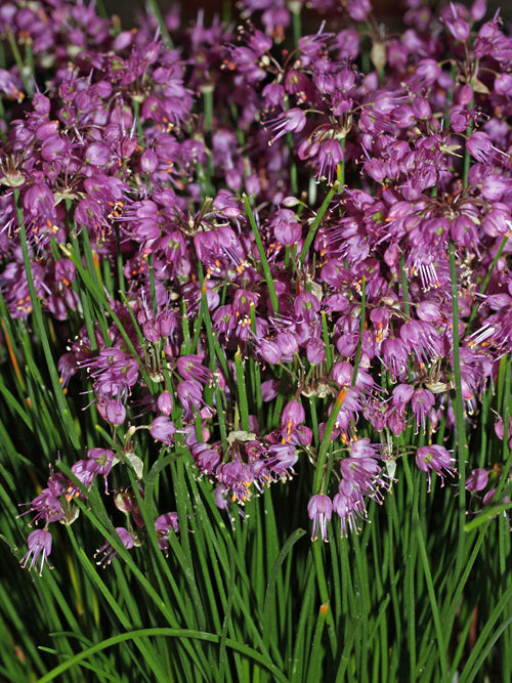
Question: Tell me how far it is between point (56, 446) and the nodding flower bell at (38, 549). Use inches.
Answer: 1.4

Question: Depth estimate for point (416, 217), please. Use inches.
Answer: 9.6

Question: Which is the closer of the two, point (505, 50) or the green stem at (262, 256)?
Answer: green stem at (262, 256)

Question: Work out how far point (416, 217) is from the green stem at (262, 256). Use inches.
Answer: 1.5

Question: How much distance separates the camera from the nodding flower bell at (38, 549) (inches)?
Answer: 10.6

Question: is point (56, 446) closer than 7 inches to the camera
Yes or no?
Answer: No

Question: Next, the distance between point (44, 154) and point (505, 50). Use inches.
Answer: 5.4

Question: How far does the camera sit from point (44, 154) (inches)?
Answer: 10.2

